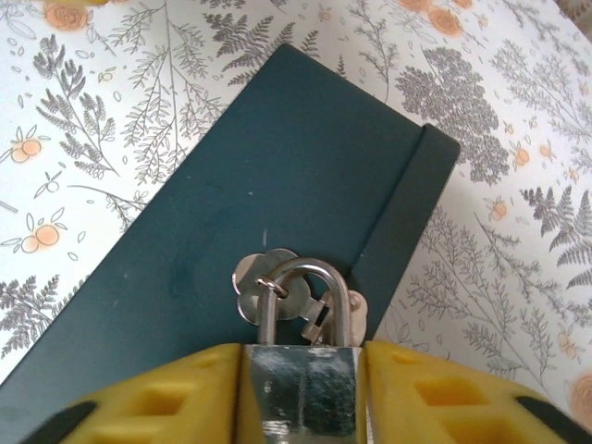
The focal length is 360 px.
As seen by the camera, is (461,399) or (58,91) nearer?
(461,399)

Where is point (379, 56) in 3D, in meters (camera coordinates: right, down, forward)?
(0.068, -0.138, 0.302)

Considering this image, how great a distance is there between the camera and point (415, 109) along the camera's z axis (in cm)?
29.4

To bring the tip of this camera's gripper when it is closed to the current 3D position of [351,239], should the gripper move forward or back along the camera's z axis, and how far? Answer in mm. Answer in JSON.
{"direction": "forward", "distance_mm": 21}

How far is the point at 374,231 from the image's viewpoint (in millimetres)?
115

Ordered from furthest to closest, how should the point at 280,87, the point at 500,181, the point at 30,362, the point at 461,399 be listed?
the point at 500,181, the point at 280,87, the point at 30,362, the point at 461,399

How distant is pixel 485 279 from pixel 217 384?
0.808 feet

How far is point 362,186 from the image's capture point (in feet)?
0.39

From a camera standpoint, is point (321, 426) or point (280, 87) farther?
point (280, 87)

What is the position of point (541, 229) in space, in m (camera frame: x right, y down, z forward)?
(0.196, 0.007, 0.288)

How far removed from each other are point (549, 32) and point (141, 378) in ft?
1.51

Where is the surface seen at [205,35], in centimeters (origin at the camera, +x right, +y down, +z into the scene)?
(-7.0, -14.1, 27.1)

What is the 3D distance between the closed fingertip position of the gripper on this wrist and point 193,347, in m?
0.03

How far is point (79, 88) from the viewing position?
0.24m

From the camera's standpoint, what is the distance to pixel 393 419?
0.07 m

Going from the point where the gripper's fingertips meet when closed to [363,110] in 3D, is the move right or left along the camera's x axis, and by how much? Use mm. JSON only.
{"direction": "right", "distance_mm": 22}

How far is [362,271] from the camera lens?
110 mm

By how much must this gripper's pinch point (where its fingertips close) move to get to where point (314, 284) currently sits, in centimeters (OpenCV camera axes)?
(0.3, -1.7, 1.4)

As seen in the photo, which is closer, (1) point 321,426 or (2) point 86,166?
(1) point 321,426

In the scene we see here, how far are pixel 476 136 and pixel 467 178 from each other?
0.04 m

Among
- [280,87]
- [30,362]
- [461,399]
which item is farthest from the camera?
[280,87]

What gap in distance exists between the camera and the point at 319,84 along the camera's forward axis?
0.423 ft

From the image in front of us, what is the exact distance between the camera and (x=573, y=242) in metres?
0.29

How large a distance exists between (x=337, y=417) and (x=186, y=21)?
0.949ft

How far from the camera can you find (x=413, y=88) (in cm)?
30.0

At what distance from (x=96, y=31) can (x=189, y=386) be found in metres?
0.28

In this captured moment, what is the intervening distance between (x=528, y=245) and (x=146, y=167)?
0.945 ft
